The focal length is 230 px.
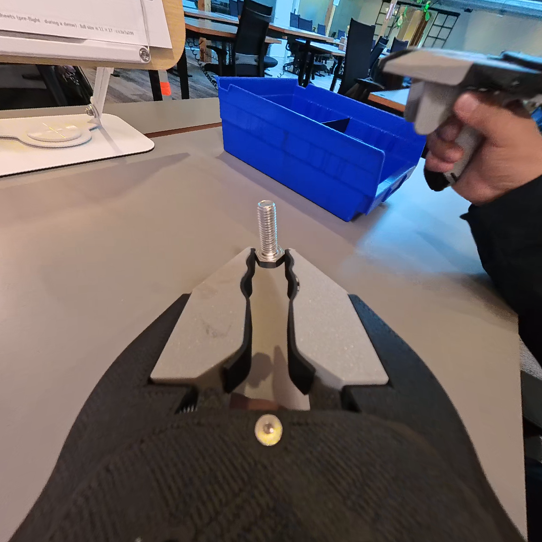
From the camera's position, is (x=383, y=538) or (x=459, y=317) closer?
(x=383, y=538)

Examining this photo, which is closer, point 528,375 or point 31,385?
point 31,385

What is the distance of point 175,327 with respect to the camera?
0.260ft

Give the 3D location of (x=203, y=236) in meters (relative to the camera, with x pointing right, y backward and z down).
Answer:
(-0.077, -0.259, -0.039)

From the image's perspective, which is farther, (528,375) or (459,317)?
(528,375)

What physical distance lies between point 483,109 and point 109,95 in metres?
3.69

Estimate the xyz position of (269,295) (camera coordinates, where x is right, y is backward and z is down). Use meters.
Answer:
(-0.002, -0.220, 0.024)

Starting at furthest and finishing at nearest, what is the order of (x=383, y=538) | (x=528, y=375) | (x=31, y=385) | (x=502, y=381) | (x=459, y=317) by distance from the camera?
(x=528, y=375) → (x=459, y=317) → (x=502, y=381) → (x=31, y=385) → (x=383, y=538)

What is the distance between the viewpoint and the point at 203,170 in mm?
356

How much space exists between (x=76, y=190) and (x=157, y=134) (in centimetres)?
21.2

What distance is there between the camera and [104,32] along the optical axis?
0.24m

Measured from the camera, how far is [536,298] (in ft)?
0.81

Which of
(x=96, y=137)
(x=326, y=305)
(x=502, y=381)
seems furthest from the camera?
(x=96, y=137)

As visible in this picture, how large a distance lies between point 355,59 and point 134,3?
2.33 metres

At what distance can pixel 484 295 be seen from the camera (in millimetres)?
278

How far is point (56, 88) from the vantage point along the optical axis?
43.60 inches

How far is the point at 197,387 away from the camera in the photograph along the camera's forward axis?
63mm

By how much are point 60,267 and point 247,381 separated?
19.0 centimetres

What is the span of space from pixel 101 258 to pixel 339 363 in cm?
23.4

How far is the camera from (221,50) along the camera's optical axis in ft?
7.53

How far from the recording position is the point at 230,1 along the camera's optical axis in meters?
3.97

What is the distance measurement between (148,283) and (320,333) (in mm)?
180

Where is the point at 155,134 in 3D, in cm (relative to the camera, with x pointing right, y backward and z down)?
(-21.1, -41.4, -24.8)
